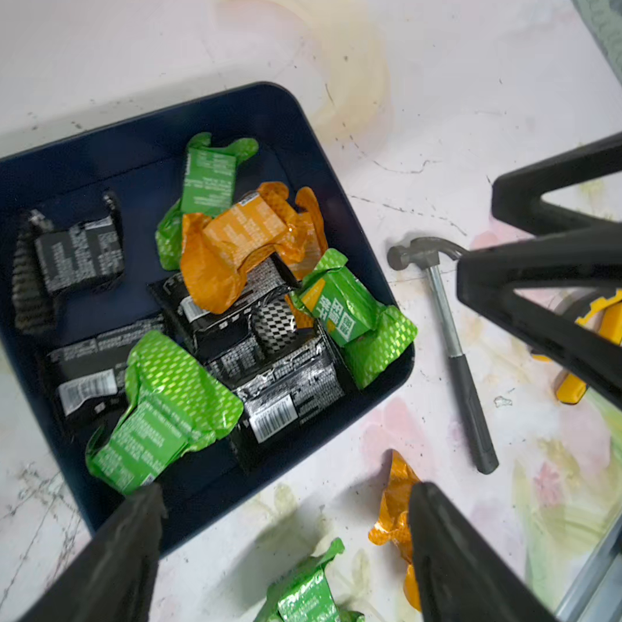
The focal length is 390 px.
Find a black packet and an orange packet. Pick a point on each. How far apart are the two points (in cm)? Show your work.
Black packet: pixel (86, 366), depth ≈ 20.6 cm
Orange packet: pixel (392, 528), depth ≈ 23.5 cm
Difference in the image plane ≈ 19.6 cm
Depth difference = 23.5 − 20.6 = 2.9 cm
Distance = √(difference in the image plane² + depth difference²) = √(19.6² + 2.9²) = 19.8 cm
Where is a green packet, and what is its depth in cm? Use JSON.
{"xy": [183, 412], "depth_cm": 21.2}
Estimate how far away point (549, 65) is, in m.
0.405
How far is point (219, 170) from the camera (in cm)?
25.0
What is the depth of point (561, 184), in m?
0.127
